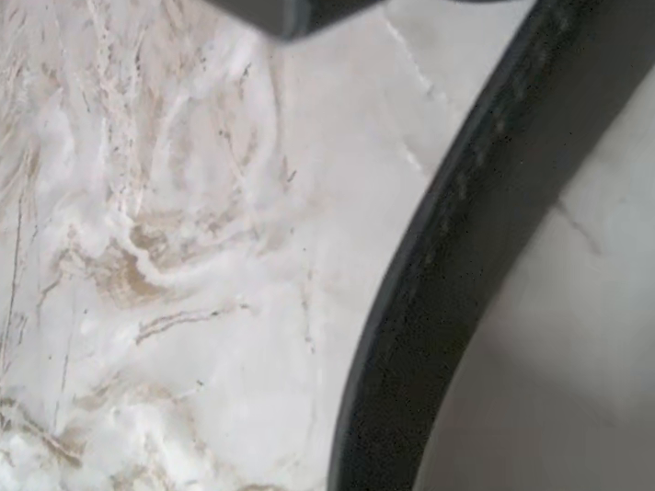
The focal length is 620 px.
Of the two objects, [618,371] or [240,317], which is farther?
[240,317]

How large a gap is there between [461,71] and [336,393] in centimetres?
6.8

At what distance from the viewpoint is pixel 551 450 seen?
0.099 m

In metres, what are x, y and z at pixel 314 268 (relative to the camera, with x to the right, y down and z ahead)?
(-0.003, 0.005, 0.144)

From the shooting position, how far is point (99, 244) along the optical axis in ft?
0.725

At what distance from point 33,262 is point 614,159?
0.772 feet

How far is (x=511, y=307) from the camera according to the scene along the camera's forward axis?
0.352 ft

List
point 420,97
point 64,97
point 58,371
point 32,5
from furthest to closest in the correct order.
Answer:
point 32,5, point 64,97, point 58,371, point 420,97

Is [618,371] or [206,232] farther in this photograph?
[206,232]

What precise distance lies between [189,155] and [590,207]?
12.4cm

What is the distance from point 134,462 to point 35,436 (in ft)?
0.238

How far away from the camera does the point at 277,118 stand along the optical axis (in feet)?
0.530

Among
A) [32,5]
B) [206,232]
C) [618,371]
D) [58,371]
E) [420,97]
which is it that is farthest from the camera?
[32,5]

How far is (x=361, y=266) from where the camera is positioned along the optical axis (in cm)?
13.3

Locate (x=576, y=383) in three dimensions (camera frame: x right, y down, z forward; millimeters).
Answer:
(40, 21, 97)

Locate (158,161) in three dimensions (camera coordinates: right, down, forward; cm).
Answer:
(-5.4, -2.5, 20.1)

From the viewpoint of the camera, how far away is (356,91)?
0.142 m

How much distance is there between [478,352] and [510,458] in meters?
0.017

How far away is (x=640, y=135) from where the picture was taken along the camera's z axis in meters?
0.095

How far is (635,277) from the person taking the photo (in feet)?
0.306

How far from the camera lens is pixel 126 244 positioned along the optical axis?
208 millimetres

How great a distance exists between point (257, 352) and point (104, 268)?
0.089 metres

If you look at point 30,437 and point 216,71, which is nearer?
point 216,71
